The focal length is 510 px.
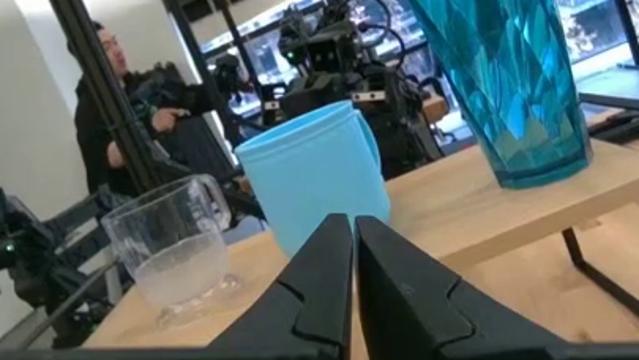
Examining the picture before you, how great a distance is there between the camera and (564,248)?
50.8 centimetres

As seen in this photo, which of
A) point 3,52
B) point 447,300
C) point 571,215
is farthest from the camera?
point 3,52

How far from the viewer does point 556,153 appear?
311 mm

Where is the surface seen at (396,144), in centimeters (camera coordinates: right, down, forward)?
(11.2, -5.2, 75.1)

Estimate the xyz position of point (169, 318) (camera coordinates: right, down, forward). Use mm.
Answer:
(-104, 95, 360)

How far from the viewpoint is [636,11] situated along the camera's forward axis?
4.031 metres

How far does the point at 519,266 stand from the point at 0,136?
13.039 ft

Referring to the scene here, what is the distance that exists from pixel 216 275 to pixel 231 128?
78.76 inches

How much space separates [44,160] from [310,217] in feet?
12.518

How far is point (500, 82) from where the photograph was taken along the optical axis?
0.995 ft

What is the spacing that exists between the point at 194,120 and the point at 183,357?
2.295m

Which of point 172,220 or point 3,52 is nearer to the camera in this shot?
point 172,220

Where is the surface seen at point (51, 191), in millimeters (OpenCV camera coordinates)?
(-1912, 82, 3645)

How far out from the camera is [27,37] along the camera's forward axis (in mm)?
3448

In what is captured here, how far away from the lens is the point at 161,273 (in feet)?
1.114

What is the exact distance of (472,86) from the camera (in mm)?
313

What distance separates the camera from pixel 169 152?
6.628ft

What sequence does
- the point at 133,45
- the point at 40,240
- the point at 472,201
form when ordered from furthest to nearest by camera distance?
the point at 133,45, the point at 40,240, the point at 472,201

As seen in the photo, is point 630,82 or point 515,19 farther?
point 630,82

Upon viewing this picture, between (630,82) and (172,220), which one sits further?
(630,82)

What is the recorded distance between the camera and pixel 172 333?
0.329 metres

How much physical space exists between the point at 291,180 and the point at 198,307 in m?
0.117

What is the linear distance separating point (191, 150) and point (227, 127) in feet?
0.832
